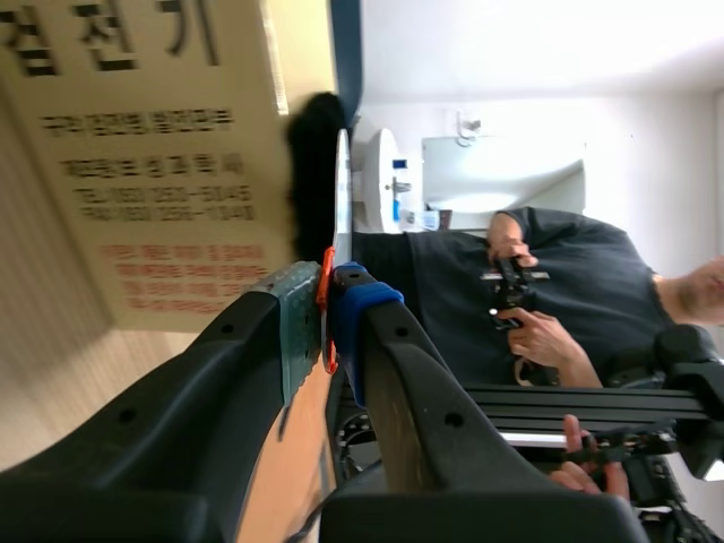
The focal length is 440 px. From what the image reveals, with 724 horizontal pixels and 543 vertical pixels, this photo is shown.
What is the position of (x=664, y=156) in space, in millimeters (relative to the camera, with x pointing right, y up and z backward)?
(1719, 651, -2538)

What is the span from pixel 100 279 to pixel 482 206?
117.78 inches

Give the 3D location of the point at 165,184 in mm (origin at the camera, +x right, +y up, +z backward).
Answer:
(-78, 32, -170)

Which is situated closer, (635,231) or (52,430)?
(52,430)

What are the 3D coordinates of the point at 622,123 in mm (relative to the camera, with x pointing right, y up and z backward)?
(1497, 853, -2578)

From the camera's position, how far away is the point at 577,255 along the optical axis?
41.33 inches

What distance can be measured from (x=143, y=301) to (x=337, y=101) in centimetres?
12.8

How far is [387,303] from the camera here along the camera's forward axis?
0.323 ft

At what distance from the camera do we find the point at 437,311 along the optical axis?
3.204 ft

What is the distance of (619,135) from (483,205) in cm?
89.3

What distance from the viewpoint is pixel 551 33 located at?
2015 mm

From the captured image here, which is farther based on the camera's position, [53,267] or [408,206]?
[408,206]

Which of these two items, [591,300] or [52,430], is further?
[591,300]

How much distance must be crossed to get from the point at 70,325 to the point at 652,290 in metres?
1.147

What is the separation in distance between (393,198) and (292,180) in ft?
8.412

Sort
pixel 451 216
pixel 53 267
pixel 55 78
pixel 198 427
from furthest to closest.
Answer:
1. pixel 451 216
2. pixel 53 267
3. pixel 55 78
4. pixel 198 427

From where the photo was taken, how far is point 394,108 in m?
2.822

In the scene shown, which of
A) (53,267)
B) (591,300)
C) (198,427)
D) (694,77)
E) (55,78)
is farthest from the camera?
(694,77)

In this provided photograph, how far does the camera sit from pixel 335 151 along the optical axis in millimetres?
171

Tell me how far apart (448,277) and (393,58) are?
67.66 inches

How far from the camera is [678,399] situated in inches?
30.14

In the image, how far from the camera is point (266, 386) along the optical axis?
0.095 metres

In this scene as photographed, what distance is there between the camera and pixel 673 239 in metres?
2.529
